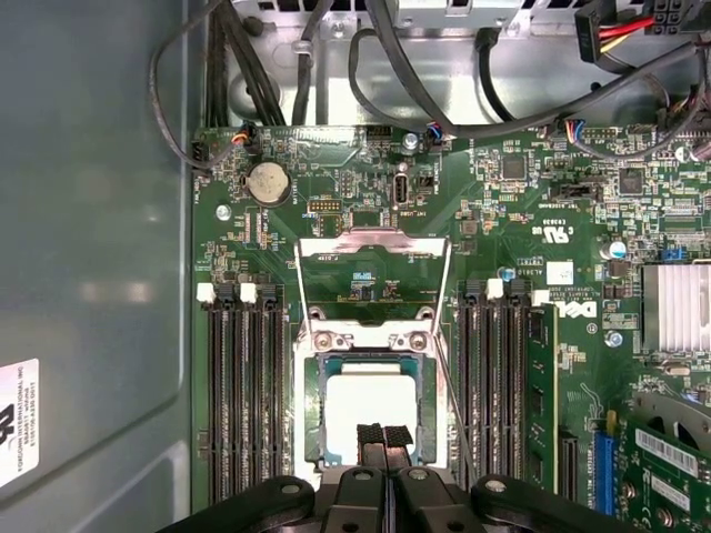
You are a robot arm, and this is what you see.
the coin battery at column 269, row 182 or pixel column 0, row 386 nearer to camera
Pixel column 0, row 386
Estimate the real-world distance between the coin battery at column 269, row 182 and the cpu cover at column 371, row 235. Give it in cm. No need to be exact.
~6 cm
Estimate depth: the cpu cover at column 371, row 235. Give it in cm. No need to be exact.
~22 cm
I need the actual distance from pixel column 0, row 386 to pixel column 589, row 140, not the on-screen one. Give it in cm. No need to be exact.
~25 cm
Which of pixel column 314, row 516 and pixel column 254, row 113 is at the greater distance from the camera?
Pixel column 254, row 113
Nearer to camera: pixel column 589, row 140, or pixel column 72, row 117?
Pixel column 72, row 117
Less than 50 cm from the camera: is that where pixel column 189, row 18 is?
Yes
